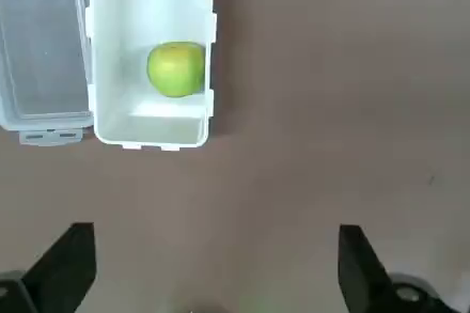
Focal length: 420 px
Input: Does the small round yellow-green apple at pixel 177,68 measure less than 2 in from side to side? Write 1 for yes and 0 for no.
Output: 0
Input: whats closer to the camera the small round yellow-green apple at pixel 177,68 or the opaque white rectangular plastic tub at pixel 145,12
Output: small round yellow-green apple
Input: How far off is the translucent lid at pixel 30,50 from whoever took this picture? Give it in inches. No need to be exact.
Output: 24
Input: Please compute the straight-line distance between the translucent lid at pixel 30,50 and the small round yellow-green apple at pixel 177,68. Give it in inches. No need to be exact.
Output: 10
